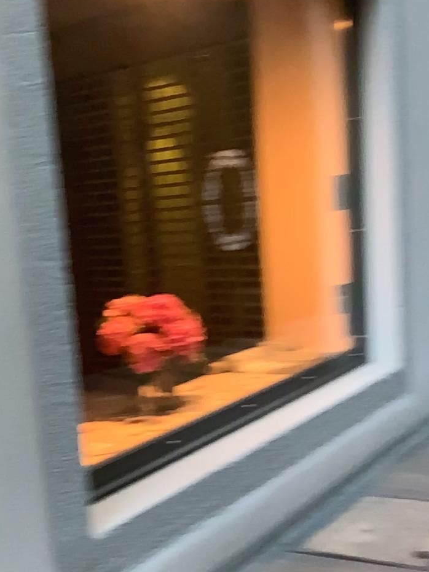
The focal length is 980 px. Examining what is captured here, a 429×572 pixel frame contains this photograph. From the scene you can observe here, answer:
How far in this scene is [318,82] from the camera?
4525 millimetres

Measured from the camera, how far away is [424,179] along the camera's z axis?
471 cm

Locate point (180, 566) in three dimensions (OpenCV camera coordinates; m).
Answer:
(-0.10, 0.82, 2.82)

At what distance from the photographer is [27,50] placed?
2.29 m

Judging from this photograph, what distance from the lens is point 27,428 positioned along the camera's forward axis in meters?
2.26

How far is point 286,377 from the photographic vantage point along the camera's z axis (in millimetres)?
3860

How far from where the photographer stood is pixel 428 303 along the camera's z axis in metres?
4.88

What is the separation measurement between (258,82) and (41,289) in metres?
2.50

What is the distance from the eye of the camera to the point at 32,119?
2291mm

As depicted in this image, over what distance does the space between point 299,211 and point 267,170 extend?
0.79ft

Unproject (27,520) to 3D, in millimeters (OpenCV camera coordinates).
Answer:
(-435, 545, 2237)

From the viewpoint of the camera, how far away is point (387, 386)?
438cm

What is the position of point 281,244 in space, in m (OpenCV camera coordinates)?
(0.31, -0.19, 4.63)

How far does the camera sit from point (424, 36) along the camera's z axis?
460 cm
